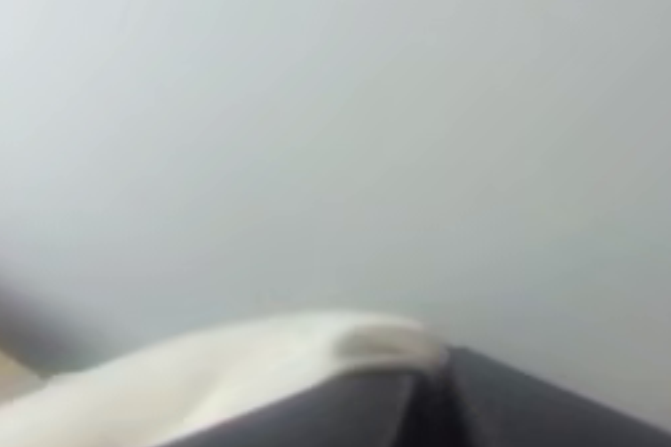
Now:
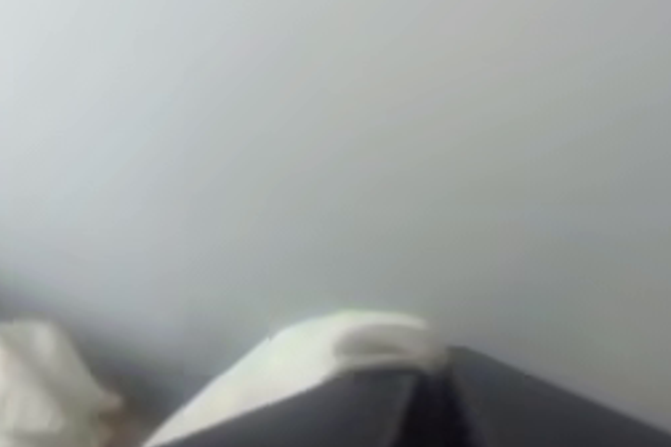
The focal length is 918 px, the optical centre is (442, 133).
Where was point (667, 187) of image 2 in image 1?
out of view
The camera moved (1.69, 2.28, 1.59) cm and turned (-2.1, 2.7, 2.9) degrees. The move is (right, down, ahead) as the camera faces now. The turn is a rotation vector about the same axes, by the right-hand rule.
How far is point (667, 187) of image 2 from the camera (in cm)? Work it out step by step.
In image 1: out of view, so can't triangulate
Depth ≈ 53.2 cm
